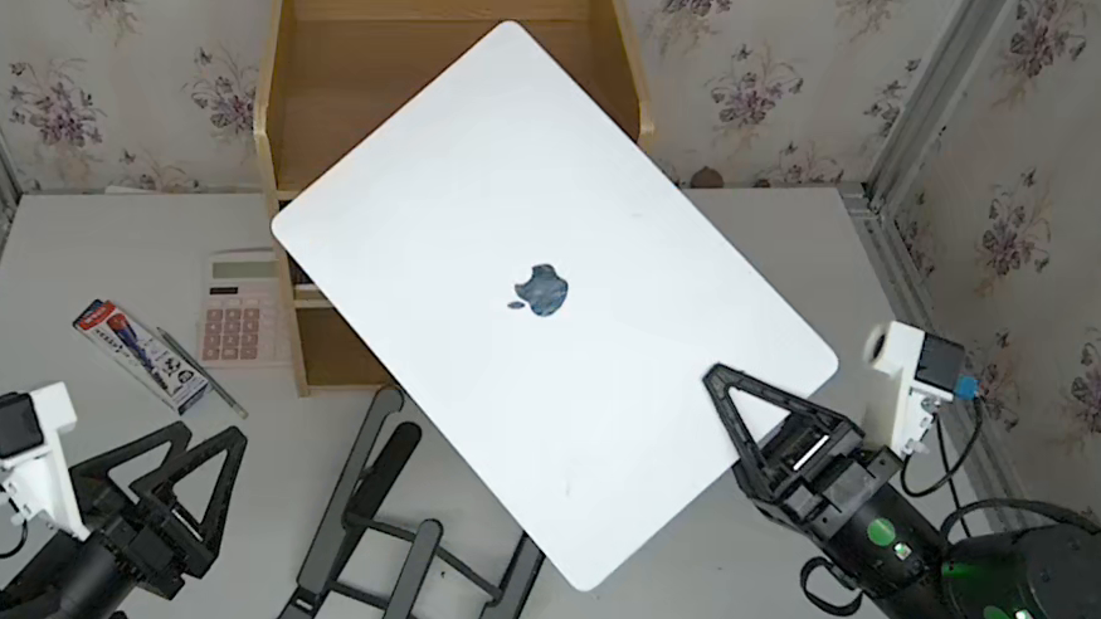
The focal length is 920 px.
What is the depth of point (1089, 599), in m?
0.451
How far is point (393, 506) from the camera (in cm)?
95.3
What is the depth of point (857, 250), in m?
1.170
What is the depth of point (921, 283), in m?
1.197
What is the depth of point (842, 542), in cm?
52.8
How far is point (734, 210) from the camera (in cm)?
124.1
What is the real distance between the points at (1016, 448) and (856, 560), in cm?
66.5
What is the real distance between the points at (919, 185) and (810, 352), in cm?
82.8
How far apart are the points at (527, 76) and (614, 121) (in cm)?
6.4
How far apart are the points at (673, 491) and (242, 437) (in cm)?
26.6
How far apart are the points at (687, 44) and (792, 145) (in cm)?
24.2
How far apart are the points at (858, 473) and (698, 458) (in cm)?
8.7
